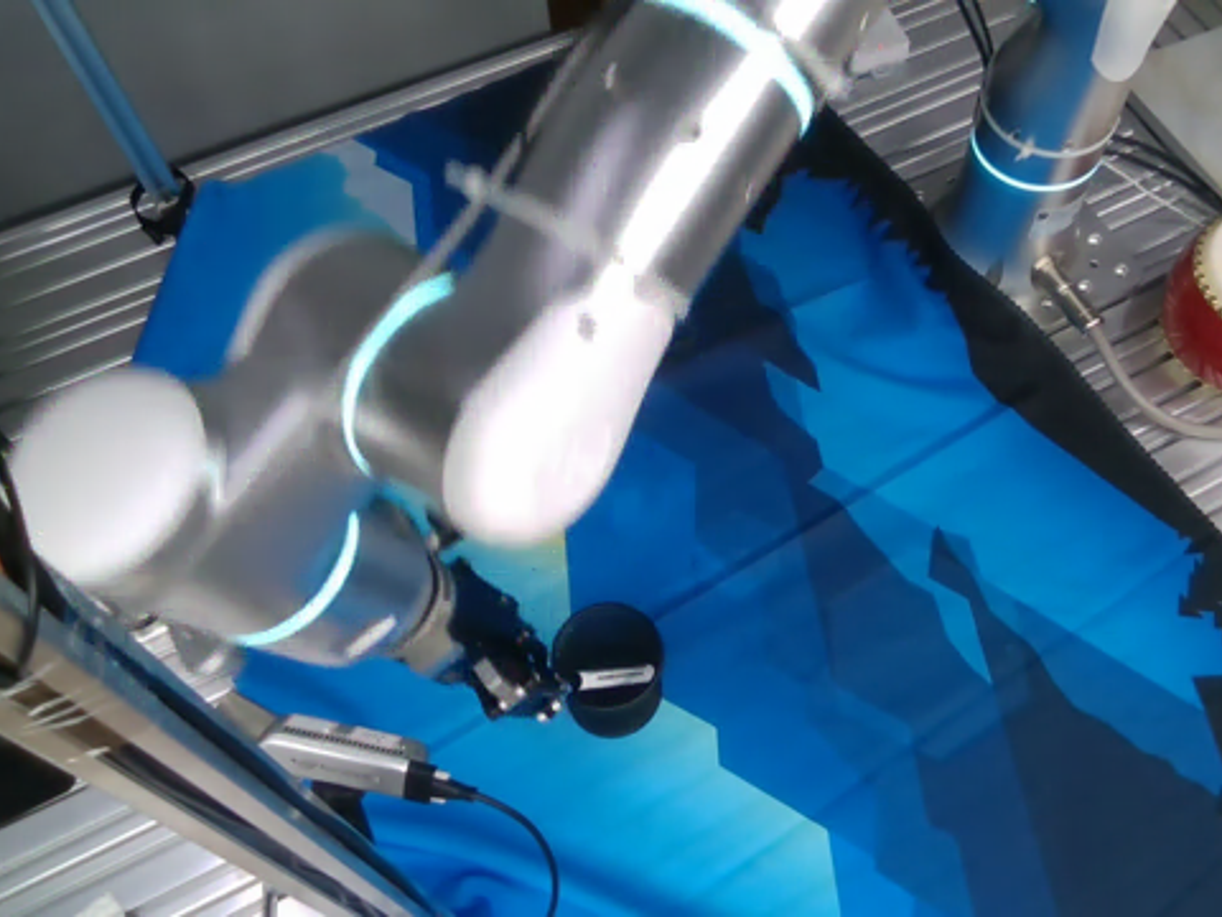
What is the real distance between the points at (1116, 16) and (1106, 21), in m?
0.010
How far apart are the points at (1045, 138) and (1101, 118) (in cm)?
4.9
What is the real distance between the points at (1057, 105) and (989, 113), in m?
0.079
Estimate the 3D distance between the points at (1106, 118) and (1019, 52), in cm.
9.7
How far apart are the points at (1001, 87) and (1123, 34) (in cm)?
13.7
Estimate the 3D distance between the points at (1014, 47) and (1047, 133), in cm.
7.9
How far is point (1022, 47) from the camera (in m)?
0.991
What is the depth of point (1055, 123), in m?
1.012
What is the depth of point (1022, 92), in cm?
100.6
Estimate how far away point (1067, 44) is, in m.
0.945
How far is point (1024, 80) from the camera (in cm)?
99.7
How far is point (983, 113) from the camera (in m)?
1.071
